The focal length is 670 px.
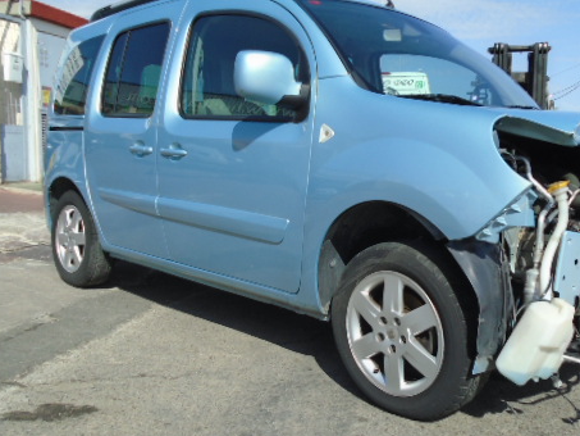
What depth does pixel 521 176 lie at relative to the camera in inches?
106

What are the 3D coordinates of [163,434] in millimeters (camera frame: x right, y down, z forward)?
(-553, 945, 2996)

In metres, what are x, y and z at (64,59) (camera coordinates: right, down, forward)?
(-1.88, -1.32, 5.71)

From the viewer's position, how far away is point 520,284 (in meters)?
2.94

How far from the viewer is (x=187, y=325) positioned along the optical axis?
15.0 ft

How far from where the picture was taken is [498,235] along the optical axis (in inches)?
106

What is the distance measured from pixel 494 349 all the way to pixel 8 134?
12.4 metres

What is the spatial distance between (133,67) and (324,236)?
86.2 inches

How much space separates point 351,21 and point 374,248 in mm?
1362

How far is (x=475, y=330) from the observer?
2.78 m

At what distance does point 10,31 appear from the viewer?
13.1m

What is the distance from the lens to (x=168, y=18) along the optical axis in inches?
172

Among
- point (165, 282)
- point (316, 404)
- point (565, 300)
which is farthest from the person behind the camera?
point (165, 282)

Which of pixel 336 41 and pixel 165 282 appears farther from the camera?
pixel 165 282

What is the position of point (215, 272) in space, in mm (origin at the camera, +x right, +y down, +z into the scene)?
(-434, 319, 3977)

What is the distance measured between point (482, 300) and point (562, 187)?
603 millimetres

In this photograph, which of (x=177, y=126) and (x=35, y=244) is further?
(x=35, y=244)

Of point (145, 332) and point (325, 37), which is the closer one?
point (325, 37)

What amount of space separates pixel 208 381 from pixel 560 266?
1.89 m

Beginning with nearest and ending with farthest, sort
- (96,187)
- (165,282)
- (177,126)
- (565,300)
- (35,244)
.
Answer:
(565,300) → (177,126) → (96,187) → (165,282) → (35,244)

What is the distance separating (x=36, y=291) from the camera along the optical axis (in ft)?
18.0

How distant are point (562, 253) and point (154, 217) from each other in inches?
102

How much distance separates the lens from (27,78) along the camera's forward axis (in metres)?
13.5
